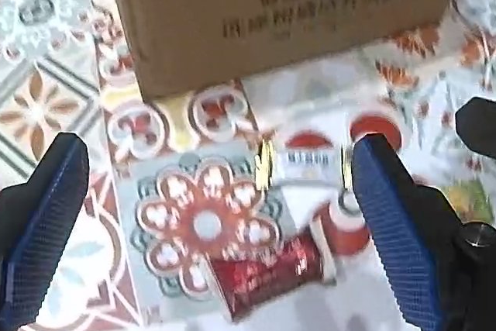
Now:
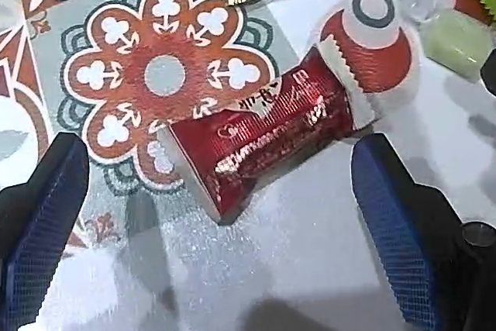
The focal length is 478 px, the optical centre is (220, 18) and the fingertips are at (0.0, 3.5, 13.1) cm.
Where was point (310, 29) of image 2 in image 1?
[307, 212]
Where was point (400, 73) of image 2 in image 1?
[359, 247]
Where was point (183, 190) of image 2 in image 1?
[211, 301]
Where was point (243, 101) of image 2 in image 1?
[257, 252]
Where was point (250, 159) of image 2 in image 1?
[257, 288]
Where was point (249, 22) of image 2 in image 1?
[268, 200]
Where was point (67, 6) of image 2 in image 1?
[144, 164]
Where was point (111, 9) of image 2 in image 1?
[176, 173]
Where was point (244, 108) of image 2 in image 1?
[257, 256]
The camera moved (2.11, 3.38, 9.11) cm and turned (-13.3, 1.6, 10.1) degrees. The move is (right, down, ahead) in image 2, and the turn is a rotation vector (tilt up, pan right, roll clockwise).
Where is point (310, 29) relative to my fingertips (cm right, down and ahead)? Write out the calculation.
Match in image 1: (307, 212)
Lens distortion: too large to triangulate
Depth by eye ~ 17.4 cm
Right of the camera = (x - centre x) * depth / focal length = (310 - 220) * 17.4 / 478 = 3.3 cm
Down from the camera = (y - centre y) * depth / focal length = (29 - 18) * 17.4 / 478 = 0.4 cm
Offset = (right, down, depth) - fingertips = (3.3, 0.4, 17.4) - (0.0, 3.5, 13.1) = (3.3, -3.1, 4.3) cm
Between the fingers? no
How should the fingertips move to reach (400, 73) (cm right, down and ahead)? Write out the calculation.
Match in image 1: (359, 247)
Lens distortion: too large to triangulate
Depth by eye ~ 16.1 cm
Right of the camera ~ 6.4 cm
Down from the camera ~ 1.9 cm
Offset = (right, down, depth) - fingertips = (6.4, 1.9, 16.1) - (0.0, 3.5, 13.1) = (6.4, -1.6, 3.0) cm
Between the fingers? no
